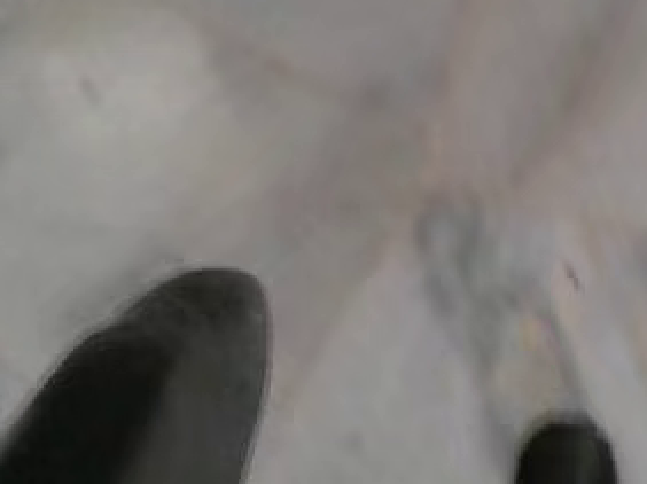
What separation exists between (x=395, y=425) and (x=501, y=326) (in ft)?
0.342

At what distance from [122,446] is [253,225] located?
67.4 centimetres

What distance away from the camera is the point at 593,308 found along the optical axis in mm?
642

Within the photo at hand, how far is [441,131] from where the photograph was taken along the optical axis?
2.315ft

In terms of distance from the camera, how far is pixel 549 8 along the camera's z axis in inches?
27.58

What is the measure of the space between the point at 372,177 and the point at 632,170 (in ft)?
0.638

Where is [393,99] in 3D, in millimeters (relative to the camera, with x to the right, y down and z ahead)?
(54, -111, 723)

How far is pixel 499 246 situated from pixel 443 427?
136 mm

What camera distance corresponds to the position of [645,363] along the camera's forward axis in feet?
2.054

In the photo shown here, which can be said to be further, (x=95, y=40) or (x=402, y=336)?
(x=95, y=40)

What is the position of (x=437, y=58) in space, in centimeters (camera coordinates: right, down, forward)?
(8.8, -14.3, 71.9)

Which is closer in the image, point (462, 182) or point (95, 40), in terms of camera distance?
point (462, 182)

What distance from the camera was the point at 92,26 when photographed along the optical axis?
2.753ft

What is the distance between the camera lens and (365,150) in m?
0.721

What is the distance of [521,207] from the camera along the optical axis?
2.194 feet

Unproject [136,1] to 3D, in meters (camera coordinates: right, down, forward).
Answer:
(-0.161, -0.210, 0.832)

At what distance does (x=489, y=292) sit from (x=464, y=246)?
0.127ft

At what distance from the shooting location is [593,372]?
2.087 ft

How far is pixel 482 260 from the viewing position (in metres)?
0.670

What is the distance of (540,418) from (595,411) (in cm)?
3.9
